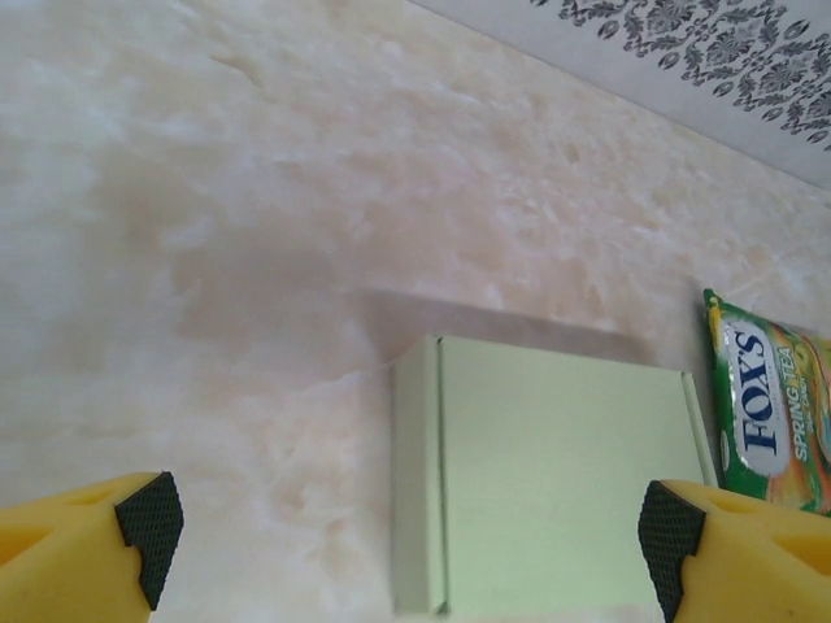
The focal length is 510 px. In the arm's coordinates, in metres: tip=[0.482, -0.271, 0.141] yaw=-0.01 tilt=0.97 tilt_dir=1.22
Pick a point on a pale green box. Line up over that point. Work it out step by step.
Pale green box: at (529, 453)
Going straight down, the gripper lands at: (267, 527)
Gap right in the picture ≈ 0.094 m
Gap up in the picture ≈ 0.029 m
Picture right, in the arm's axes = (cos(yaw), sin(yaw)) = (cos(-0.01), sin(-0.01)) = (1.000, -0.010)
Picture up, in the arm's axes = (-sin(yaw), cos(yaw)) = (0.010, 1.000)
Move = gap right · picture right + gap up · picture up = 0.094 · (1.000, -0.010) + 0.029 · (0.010, 1.000) = (0.094, 0.028) m
Goal = tip + move = (0.482, -0.271) + (0.094, 0.028) = (0.576, -0.243) m
Length of the move = √(0.094² + 0.028²) = 0.098 m
Lined up already (within 0.02 m)? 0.098 ≥ 0.02, so no
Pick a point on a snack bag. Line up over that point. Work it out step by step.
Snack bag: at (771, 366)
Going straight down, the gripper lands at: (267, 527)
Gap right in the picture ≈ 0.295 m
Gap up in the picture ≈ 0.099 m
Picture right, in the arm's axes = (cos(yaw), sin(yaw)) = (cos(-0.01), sin(-0.01)) = (1.000, -0.010)
Picture up, in the arm's axes = (-sin(yaw), cos(yaw)) = (0.010, 1.000)
Move = gap right · picture right + gap up · picture up = 0.295 · (1.000, -0.010) + 0.099 · (0.010, 1.000) = (0.296, 0.096) m
Goal = tip + move = (0.482, -0.271) + (0.296, 0.096) = (0.778, -0.175) m
Length of the move = √(0.296² + 0.096²) = 0.311 m
Lined up already (within 0.02 m)? 0.311 ≥ 0.02, so no
